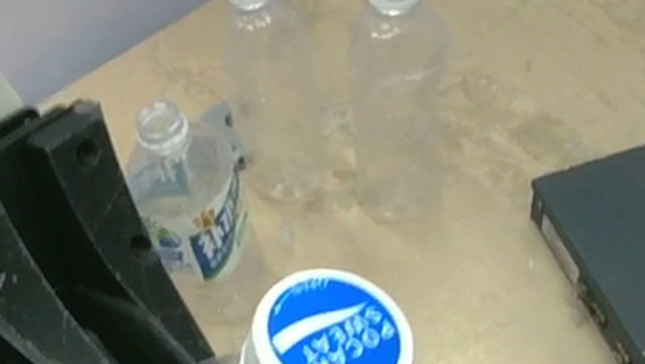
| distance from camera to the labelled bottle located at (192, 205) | 50 cm. |
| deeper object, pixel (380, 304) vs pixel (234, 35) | Pixel (234, 35). |
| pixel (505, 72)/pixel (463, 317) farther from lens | Pixel (505, 72). |
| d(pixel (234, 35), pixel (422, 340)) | 24 cm. |
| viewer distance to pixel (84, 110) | 24 cm. |
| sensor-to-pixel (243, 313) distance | 60 cm. |
